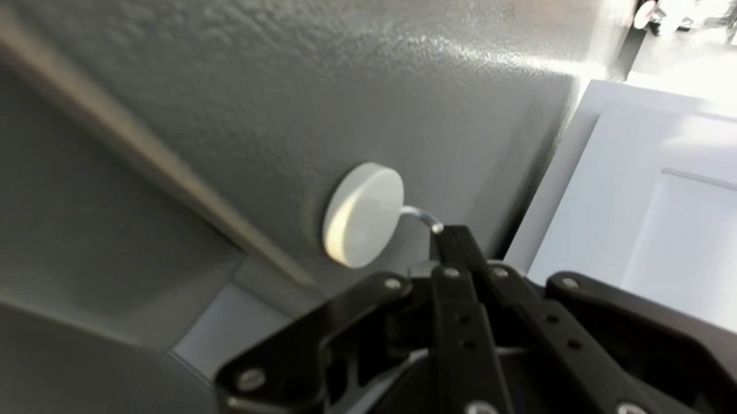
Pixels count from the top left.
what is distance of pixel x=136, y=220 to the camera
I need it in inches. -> 3.5 inches.
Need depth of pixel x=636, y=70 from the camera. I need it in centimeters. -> 74.2 centimeters.
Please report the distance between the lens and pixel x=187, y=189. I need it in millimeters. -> 86 millimeters.
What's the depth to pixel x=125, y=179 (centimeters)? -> 8.4 centimeters.
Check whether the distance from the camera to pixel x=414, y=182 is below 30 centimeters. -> Yes.
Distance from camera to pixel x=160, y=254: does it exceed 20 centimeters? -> No.
